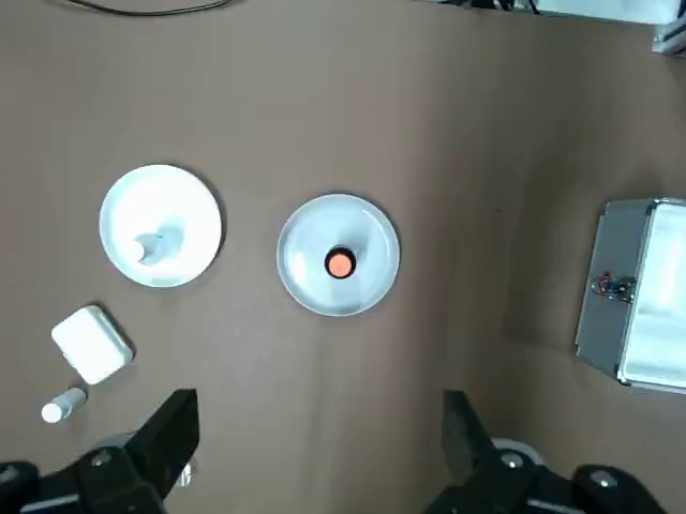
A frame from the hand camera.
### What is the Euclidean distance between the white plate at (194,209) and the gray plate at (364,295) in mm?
Roughly 289mm.

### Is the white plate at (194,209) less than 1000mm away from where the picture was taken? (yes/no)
Yes.

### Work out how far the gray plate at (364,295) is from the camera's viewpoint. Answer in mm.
About 642mm from the camera.

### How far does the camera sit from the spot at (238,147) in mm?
632mm.

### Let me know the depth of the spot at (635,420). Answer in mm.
I'd say 669mm.

